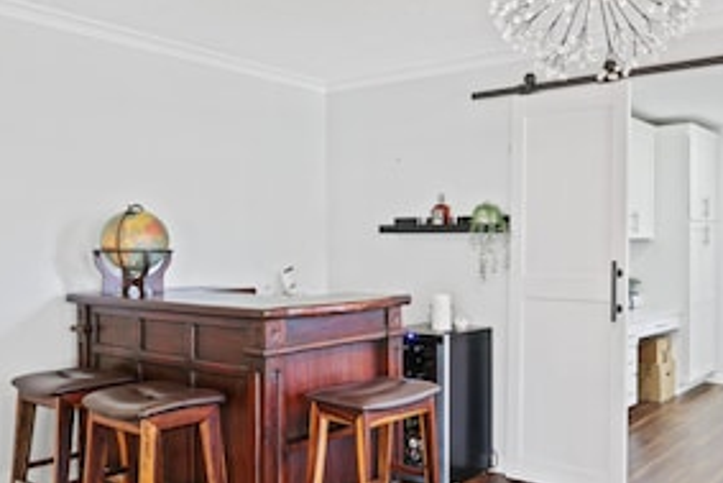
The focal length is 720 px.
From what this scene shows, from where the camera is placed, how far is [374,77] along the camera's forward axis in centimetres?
494

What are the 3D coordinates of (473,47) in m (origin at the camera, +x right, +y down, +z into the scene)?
(0.68, -1.14, 4.21)

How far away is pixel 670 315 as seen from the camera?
19.1 ft

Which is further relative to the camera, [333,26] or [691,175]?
[691,175]

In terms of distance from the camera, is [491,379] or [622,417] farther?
[491,379]

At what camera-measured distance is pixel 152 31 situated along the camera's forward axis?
4.26 meters

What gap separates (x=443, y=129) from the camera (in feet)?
15.0

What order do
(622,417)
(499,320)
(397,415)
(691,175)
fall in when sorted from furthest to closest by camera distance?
(691,175)
(499,320)
(622,417)
(397,415)

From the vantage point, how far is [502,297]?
4.23 metres

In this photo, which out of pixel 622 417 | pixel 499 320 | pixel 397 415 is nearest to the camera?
pixel 397 415

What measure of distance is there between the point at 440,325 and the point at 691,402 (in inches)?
114

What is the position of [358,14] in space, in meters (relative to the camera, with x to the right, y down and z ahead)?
(0.02, -1.14, 3.74)

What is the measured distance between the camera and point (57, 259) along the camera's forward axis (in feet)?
13.3

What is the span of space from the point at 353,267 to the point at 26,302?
77.2 inches

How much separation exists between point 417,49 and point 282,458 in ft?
8.25

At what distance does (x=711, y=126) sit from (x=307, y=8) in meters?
4.28

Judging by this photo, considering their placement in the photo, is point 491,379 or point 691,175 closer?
point 491,379

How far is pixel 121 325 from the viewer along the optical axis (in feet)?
12.3

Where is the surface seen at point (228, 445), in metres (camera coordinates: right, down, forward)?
(-0.51, 0.84, 3.13)

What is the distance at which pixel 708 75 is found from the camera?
3.41 metres

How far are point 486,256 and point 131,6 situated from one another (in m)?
2.27

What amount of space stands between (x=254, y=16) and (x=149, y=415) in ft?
6.92

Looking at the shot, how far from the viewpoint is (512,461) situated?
411 centimetres
